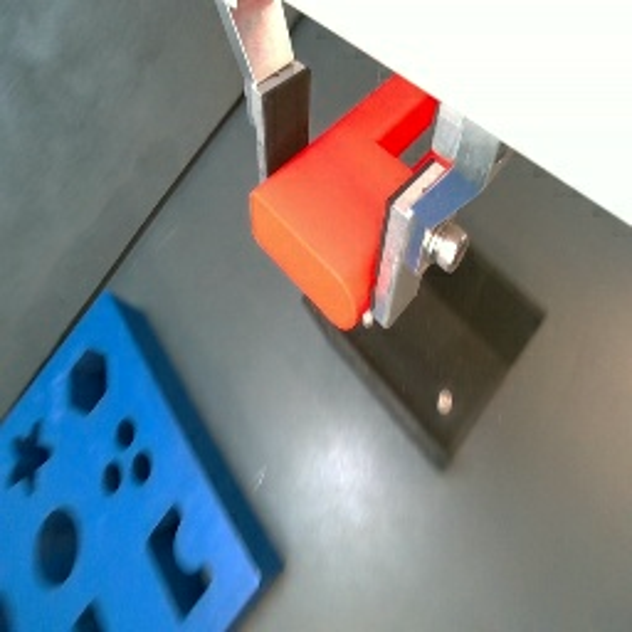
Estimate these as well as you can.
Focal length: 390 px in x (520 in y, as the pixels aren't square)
The spot at (151, 282) is how far from the camera (m)? A rough figure will do.
0.39m

Pick the nearer of the spot at (371, 415) and the spot at (499, 104).
the spot at (499, 104)

Can you tell how far the spot at (295, 519) is from the camera (m)? A rough figure will do.
0.30m

From where this photo was taken, how far away is the spot at (477, 418) (m)? A rough figure will do.
0.28m

distance camera the spot at (517, 109)
Give it in m. A rough figure will do.
0.07m

What is the depth value of the spot at (213, 141) (m)? A rough figure will do.
0.41m

What's the 3D distance the spot at (477, 418) to the spot at (517, 109) (m)? A rough figure will do.
0.24m

Estimate the real-world distance between the spot at (295, 519) and the spot at (213, 141). Give it in m. A rough figure will do.
0.29m

